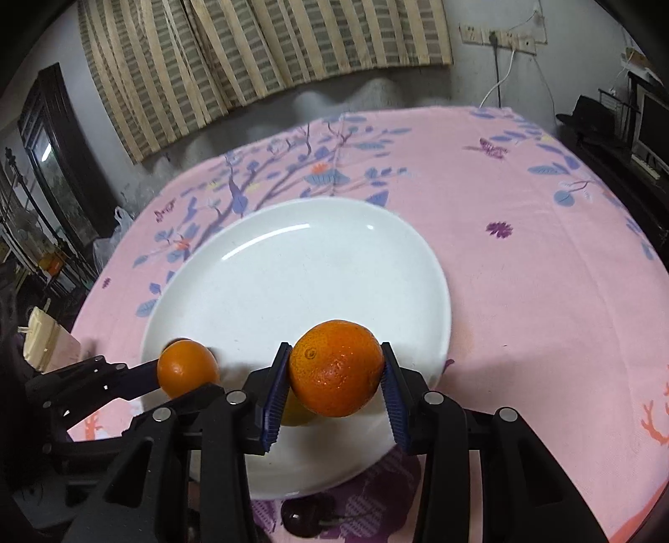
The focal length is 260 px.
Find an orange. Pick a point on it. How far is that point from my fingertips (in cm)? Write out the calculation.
Where the fingertips would meet: pixel (338, 355), depth ≈ 12.9 cm
Orange: pixel (335, 364), depth ≈ 9.4 cm
Forward = object depth − fingertip depth = 9.4 − 12.9 = -3.5 cm
Right of the fingertips ≈ -0.1 cm
Down from the fingertips ≈ -0.6 cm
Distance = √(forward² + right² + down²) = √((-3.5)² + (-0.1)² + (-0.6)²) = 3.6 cm
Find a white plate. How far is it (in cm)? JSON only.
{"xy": [298, 265], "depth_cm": 23.2}
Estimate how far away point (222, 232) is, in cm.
25.7
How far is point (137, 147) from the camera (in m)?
0.822
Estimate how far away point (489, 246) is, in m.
0.195
